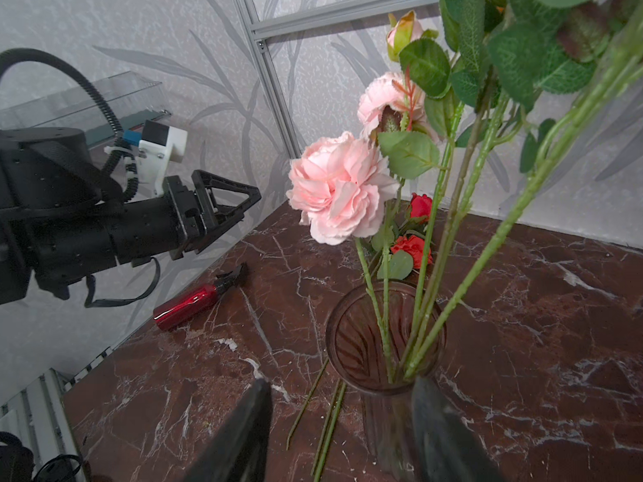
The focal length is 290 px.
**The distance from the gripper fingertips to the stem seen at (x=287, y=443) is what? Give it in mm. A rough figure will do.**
~373mm

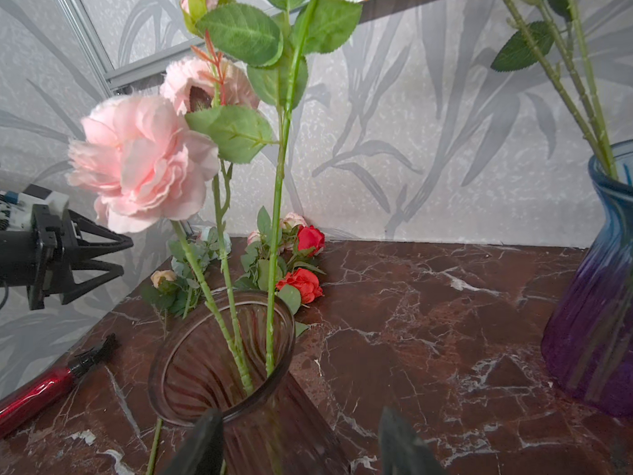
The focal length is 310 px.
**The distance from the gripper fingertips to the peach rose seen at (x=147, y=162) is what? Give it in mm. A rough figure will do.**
~131mm

